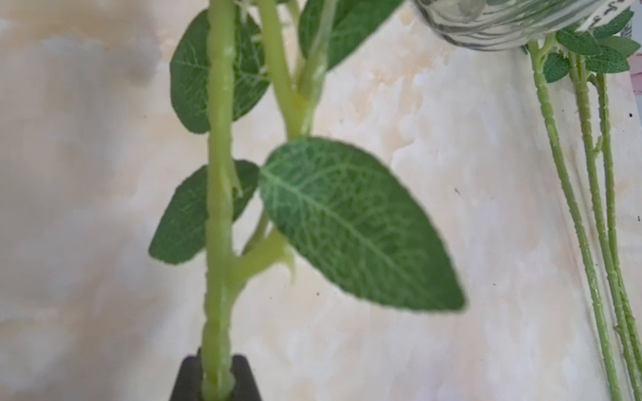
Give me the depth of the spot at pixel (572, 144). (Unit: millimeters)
Roughly 347 mm.
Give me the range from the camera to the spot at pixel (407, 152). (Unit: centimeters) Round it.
About 20 cm.
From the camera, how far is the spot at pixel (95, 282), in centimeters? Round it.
I'd estimate 10 cm.
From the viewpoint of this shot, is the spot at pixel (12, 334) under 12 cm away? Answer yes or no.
Yes.
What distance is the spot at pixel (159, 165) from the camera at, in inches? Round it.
Roughly 4 in.
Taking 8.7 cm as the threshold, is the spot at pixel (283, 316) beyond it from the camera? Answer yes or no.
Yes.
